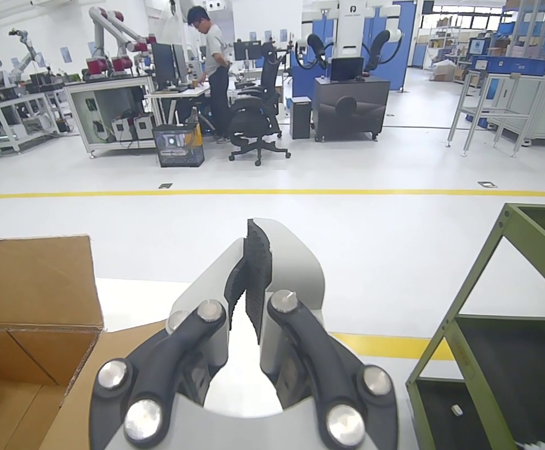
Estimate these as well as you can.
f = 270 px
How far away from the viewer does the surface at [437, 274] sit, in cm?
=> Looks like 147.9 cm.
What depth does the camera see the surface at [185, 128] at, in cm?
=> Its depth is about 280.7 cm.
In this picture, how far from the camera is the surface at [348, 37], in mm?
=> Roughly 2998 mm.
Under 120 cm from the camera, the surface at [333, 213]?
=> nope
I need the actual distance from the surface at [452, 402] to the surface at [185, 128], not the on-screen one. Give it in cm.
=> Close to 295.6 cm.
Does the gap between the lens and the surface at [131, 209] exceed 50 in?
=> yep
